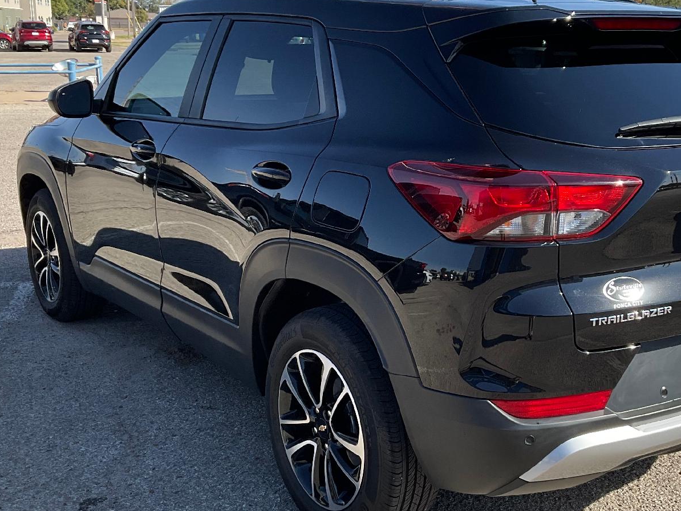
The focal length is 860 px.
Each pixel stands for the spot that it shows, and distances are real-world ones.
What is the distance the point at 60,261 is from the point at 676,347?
3604 mm

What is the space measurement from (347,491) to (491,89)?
1.41 metres

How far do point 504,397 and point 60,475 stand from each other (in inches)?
78.0

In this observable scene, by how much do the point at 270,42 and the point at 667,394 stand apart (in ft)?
6.32

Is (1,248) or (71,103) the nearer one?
(71,103)

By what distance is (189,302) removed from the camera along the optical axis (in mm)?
3647

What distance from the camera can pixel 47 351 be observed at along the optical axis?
4749 millimetres

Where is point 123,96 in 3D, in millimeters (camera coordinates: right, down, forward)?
(-1051, -775, 4291)

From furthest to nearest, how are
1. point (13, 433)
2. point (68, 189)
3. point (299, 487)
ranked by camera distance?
point (68, 189)
point (13, 433)
point (299, 487)

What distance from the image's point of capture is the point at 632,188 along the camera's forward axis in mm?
2280

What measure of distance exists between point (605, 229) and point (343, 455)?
1190mm

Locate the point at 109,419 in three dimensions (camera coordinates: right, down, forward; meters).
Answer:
(-1.02, 0.73, 3.92)

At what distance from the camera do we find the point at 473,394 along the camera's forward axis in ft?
7.61

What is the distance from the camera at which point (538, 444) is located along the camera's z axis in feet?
7.56

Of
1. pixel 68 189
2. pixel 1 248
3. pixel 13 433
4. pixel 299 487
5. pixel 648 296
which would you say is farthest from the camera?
pixel 1 248

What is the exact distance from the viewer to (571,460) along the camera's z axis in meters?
2.32

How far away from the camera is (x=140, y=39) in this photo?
14.1 ft

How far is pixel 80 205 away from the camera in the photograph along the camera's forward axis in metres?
4.56

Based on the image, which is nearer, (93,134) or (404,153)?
(404,153)

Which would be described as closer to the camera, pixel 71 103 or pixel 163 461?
pixel 163 461

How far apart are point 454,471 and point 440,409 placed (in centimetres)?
21

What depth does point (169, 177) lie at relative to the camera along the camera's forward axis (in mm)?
3611

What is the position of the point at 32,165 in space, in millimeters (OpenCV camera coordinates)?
(-1750, -519, 5091)
